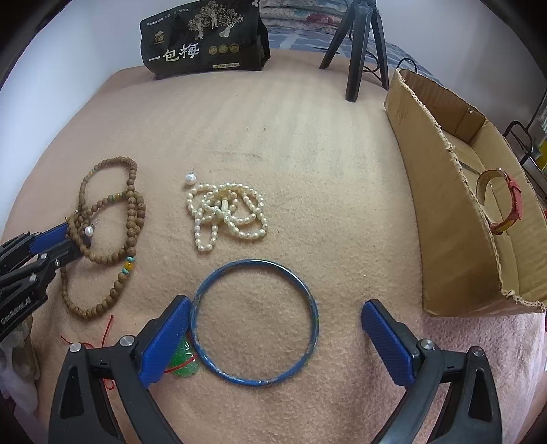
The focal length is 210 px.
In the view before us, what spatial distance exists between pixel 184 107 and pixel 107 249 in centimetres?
18.4

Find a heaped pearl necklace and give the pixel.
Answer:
(227, 213)

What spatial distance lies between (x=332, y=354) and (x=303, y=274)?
0.048 meters

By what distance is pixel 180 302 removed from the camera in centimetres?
9.7

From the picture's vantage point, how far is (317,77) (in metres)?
0.245

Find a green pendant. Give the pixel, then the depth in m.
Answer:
(184, 357), 0.093 m

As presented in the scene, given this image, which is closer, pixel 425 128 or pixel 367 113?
pixel 425 128

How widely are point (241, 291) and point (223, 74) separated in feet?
1.054

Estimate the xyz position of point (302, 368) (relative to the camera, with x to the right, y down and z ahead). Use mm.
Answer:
(14, 68, 93)

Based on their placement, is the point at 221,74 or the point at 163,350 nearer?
the point at 163,350

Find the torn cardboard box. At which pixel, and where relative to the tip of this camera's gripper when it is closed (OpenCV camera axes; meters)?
(448,218), offset (0.094, -0.047, -0.043)

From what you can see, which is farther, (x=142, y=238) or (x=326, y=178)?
(x=326, y=178)

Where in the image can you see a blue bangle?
(254, 323)

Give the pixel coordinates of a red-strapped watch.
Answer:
(503, 202)

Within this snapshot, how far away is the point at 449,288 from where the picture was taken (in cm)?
8.1

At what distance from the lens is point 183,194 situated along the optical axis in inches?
5.53

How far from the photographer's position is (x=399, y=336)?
0.070 metres

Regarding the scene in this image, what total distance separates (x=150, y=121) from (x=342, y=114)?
22.4 centimetres

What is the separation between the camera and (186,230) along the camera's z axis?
12.8 cm

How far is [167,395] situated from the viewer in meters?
0.083

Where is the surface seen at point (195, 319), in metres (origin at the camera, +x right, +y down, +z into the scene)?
(-0.044, 0.045, 0.103)

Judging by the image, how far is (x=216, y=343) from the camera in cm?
9.9
